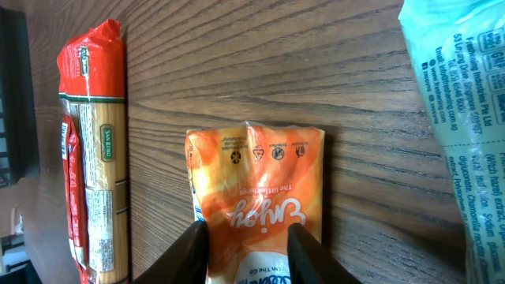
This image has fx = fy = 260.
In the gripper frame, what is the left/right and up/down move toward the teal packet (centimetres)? Right 5 centimeters, up 7 centimeters
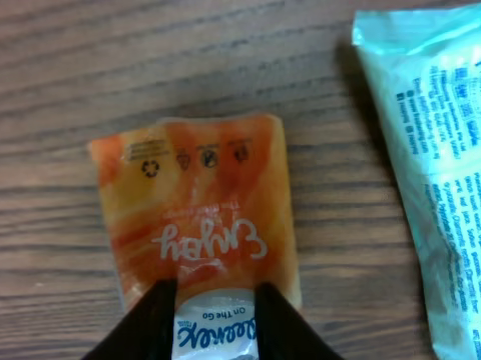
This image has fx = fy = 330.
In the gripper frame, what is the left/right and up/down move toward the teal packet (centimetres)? Right 6 centimeters, up 7 centimeters
